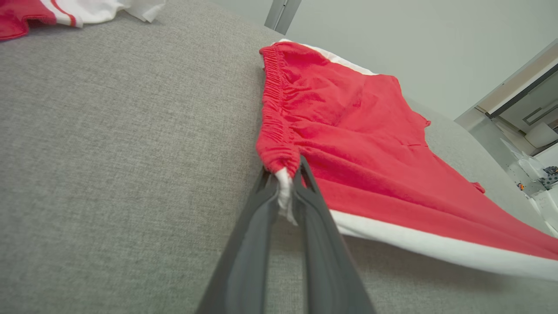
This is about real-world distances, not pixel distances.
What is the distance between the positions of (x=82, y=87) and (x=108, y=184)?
7.5 cm

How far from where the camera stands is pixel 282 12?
633mm

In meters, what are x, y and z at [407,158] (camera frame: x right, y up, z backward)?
(0.139, -0.010, -0.226)

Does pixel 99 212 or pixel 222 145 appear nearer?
pixel 99 212

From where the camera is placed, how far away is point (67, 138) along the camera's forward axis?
115 mm

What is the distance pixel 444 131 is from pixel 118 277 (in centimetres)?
51.7

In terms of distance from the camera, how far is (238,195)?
13.8 centimetres

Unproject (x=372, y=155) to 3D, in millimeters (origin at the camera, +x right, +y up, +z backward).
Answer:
(83, -5, -187)

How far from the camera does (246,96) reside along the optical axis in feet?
0.644

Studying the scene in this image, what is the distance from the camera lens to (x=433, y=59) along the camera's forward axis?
77.0 cm

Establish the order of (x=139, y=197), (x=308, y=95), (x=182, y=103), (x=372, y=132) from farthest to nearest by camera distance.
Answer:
(x=372, y=132)
(x=308, y=95)
(x=182, y=103)
(x=139, y=197)

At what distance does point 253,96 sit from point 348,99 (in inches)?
4.14

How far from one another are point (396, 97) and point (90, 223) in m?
0.387

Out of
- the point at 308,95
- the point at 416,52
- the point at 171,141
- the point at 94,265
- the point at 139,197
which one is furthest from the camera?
the point at 416,52

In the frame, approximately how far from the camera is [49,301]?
0.081 metres

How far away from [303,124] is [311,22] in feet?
2.021

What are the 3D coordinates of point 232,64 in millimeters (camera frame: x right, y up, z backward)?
(-47, 88, -219)

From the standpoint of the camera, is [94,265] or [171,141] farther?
[171,141]

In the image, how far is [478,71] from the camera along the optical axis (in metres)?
0.818

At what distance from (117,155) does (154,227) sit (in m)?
0.049

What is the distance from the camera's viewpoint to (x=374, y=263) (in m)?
0.155

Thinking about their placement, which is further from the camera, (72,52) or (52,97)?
(72,52)

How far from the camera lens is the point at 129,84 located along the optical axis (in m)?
0.151
